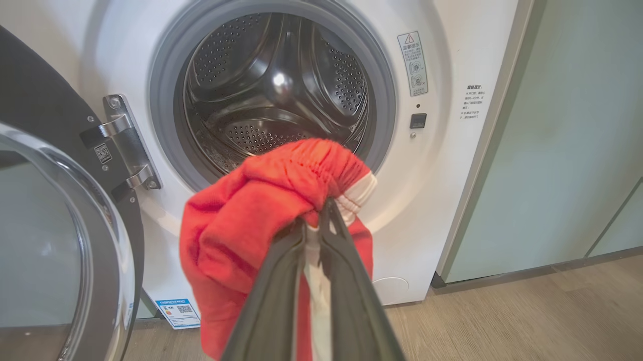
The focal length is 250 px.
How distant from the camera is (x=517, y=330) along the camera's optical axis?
1.834ft

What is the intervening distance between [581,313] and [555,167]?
18.27 inches

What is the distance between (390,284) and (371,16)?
515 mm

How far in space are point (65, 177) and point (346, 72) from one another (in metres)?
0.314

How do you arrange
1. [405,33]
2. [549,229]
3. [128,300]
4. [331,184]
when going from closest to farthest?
[331,184] → [128,300] → [405,33] → [549,229]

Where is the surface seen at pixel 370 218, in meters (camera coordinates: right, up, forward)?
(0.092, -0.081, 0.458)

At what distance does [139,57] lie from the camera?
0.916 ft

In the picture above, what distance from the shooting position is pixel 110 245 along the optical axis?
0.222 meters

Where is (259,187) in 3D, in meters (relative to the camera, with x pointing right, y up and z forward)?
(-0.020, -0.004, 0.083)

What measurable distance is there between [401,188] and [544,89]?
0.833ft

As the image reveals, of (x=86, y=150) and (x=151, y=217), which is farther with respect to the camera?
(x=151, y=217)

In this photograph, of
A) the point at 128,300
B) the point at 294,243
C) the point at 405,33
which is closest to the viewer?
the point at 294,243

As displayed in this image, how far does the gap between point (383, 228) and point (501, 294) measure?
47.5 cm

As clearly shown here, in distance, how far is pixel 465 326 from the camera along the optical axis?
1.885ft

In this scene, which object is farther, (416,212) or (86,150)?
(416,212)

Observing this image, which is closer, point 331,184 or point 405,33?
point 331,184

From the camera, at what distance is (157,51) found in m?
0.279

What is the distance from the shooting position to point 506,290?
64.9 centimetres

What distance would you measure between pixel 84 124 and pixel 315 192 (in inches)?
12.49

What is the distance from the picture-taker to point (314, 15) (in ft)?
0.901

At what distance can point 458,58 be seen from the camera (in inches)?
11.82

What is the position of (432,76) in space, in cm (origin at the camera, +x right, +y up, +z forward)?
(15.1, 13.4, 32.9)

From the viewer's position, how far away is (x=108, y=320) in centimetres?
22.2
